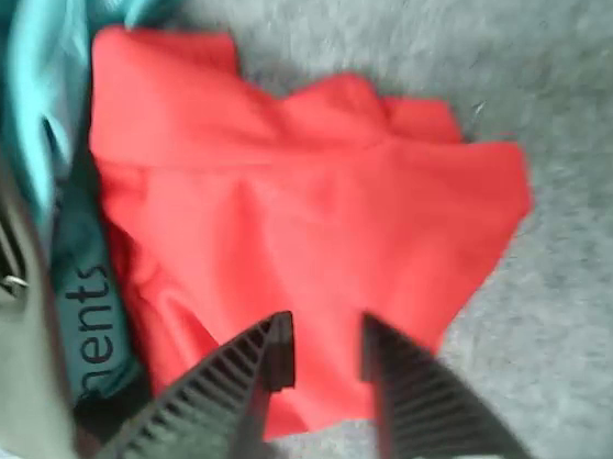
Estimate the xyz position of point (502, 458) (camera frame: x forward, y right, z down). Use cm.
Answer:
(7.8, 3.1, 3.6)

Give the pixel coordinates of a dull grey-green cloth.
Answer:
(0, 351)

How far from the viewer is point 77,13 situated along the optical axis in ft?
0.519

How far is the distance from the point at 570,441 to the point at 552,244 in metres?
0.093

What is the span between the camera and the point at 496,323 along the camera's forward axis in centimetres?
20.5

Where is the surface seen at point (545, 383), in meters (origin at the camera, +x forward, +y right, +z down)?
(0.211, 0.101, 0.065)

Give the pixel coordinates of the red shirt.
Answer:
(303, 208)

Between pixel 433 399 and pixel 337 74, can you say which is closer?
pixel 433 399

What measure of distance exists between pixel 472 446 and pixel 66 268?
0.150 m

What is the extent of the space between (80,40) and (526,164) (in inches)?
6.28

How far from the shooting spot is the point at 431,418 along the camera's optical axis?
3.47 inches

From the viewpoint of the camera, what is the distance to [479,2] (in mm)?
174

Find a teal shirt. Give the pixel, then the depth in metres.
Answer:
(33, 76), 0.156 metres

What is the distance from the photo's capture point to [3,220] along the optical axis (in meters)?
0.152

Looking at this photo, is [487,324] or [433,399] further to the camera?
[487,324]

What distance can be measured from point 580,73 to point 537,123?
0.022 metres

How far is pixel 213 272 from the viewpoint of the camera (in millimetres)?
159

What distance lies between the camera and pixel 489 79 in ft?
0.588

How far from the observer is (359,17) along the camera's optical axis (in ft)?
0.584
